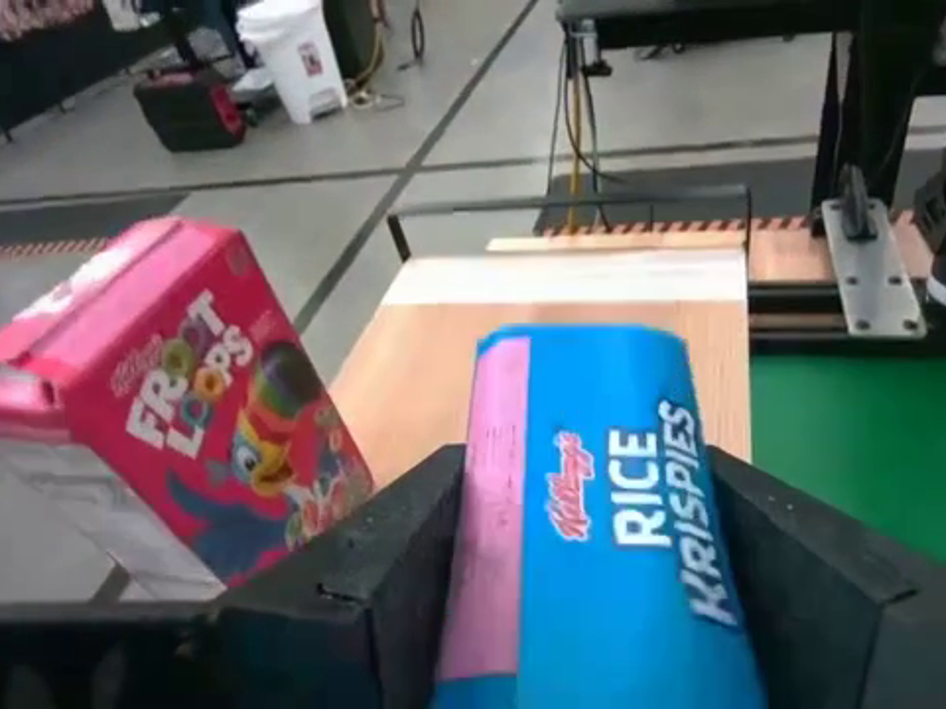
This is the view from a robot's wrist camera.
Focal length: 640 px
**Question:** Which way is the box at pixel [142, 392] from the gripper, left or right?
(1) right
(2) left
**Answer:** 2

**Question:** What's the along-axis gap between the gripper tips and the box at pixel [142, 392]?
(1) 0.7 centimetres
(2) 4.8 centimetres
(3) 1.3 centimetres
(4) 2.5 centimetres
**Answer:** 2

